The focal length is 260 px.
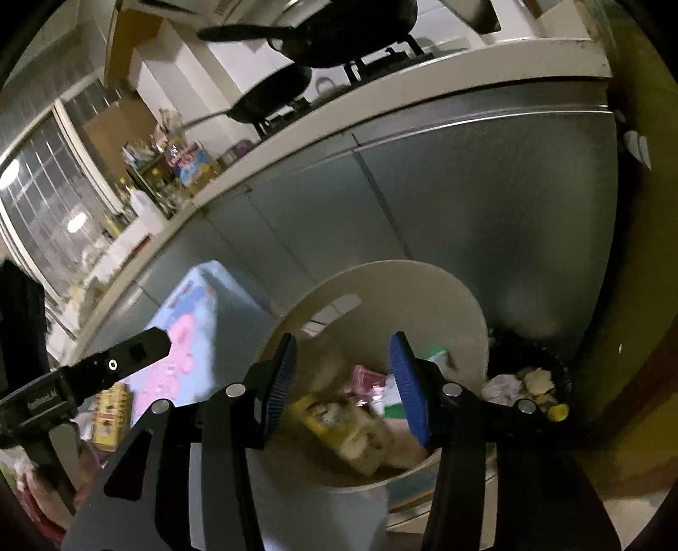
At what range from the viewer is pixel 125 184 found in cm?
101.2

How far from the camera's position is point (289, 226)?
2.067ft

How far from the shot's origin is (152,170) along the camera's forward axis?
39.12 inches

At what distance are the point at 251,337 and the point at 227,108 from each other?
116.9 centimetres

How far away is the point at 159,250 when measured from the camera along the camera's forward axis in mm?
775

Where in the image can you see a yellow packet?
(339, 427)

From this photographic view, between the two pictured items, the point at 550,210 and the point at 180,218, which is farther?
the point at 180,218

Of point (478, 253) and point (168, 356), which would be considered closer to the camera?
point (168, 356)

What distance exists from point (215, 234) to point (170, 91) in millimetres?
859

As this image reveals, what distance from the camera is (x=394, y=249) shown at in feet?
1.61

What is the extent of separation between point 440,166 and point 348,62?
1.365ft

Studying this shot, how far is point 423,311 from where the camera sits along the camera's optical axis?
24.9cm

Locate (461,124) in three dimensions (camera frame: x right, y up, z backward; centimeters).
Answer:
(14.1, 18.1, -24.7)

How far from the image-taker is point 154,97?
87.6 centimetres

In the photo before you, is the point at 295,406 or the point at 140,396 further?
the point at 140,396

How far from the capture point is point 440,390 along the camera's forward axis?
0.08 m

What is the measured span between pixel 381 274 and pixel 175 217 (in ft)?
2.85

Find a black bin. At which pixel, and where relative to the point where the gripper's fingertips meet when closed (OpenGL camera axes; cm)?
(526, 377), offset (40.8, -18.5, -31.4)

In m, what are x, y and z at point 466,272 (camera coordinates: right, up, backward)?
(0.218, 0.009, -0.422)
